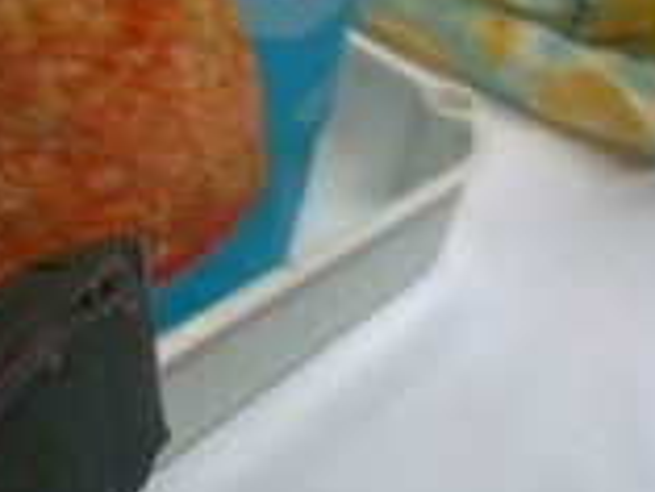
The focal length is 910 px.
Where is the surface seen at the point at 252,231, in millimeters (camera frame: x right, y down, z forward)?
(-15, -3, 199)

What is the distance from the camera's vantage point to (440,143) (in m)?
0.242

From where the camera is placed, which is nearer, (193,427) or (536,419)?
(193,427)

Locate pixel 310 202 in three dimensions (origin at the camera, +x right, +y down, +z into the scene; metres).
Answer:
(-0.004, -0.012, 0.255)

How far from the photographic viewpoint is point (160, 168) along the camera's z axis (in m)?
0.169

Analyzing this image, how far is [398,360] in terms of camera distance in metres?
0.217

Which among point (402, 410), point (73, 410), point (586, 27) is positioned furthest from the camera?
point (586, 27)

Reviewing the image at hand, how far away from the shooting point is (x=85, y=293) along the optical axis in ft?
0.287

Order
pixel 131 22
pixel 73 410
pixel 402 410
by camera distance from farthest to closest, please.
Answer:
pixel 402 410, pixel 131 22, pixel 73 410

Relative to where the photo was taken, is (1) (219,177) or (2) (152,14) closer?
(2) (152,14)

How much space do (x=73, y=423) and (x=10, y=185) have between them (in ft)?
0.261

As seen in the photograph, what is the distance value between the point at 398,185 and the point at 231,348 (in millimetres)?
96

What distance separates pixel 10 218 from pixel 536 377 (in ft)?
0.412

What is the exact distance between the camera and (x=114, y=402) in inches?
3.61

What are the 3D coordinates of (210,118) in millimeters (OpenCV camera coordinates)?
(-21, -23, 171)

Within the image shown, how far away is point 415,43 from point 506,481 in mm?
179

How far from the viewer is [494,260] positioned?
249mm

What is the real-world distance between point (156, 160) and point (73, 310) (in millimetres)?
85

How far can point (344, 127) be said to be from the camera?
268 millimetres

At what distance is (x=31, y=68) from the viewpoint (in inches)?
5.64

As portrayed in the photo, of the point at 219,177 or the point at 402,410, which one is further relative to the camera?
the point at 402,410

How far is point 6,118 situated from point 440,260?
0.130 metres

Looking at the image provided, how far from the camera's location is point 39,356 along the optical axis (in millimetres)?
78
